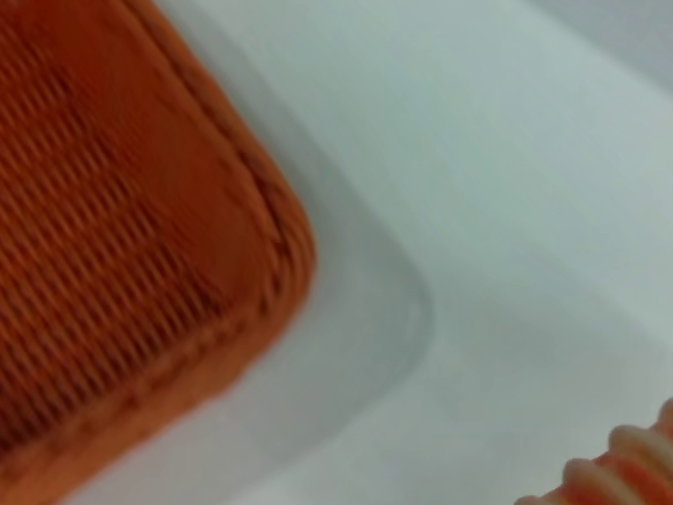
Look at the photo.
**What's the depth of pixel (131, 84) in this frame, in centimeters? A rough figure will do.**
41 cm

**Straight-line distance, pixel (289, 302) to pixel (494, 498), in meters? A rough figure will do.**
0.13 m

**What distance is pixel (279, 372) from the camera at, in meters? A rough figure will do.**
0.41 m

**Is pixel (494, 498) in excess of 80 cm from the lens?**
nope

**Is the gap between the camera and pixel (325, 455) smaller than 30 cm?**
nope

